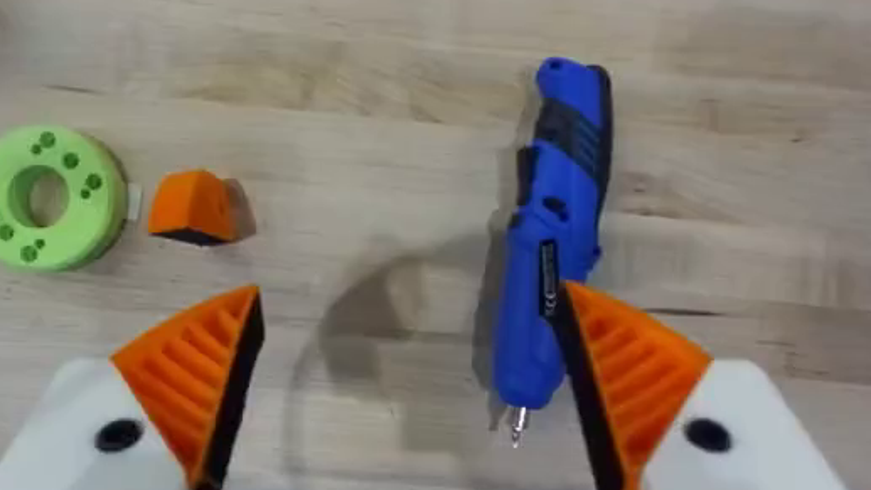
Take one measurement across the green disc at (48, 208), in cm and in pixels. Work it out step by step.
Real span ≈ 8.7 cm
Edge pixels: (48, 125), (48, 270)
Span in pixels = 270 − 125 = 145 px
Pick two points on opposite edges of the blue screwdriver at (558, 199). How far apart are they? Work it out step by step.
Real span ≈ 20.2 cm
Edge pixels: (531, 410), (576, 62)
Span in pixels = √((576 − 531)² + (410 − 62)²) = 351 px
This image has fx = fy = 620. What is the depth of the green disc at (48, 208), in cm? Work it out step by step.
Distance = focal length × real span / span in pixels = 620 × 8.7 / 145 = 37.2 cm
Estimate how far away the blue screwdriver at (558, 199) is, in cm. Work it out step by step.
Distance = focal length × real span / span in pixels = 620 × 20.2 / 351 = 35.7 cm
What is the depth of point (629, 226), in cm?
38.9
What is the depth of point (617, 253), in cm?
38.8
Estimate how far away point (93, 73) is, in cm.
39.2
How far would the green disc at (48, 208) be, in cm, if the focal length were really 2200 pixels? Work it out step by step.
Distance = focal length × real span / span in pixels = 2200 × 8.7 / 145 = 132.0 cm
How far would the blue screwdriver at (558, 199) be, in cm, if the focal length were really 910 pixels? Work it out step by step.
Distance = focal length × real span / span in pixels = 910 × 20.2 / 351 = 52.4 cm
